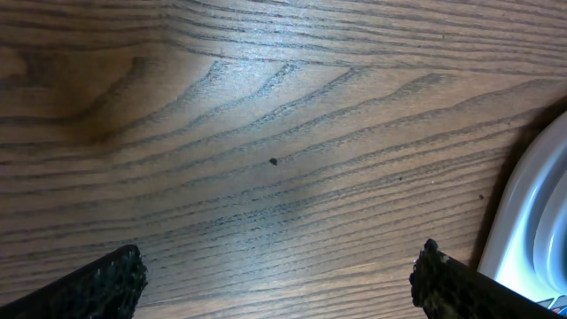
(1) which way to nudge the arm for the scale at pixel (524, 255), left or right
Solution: Right.
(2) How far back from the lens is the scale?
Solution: Around 19.5cm.
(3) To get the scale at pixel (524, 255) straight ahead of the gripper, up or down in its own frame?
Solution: Down.
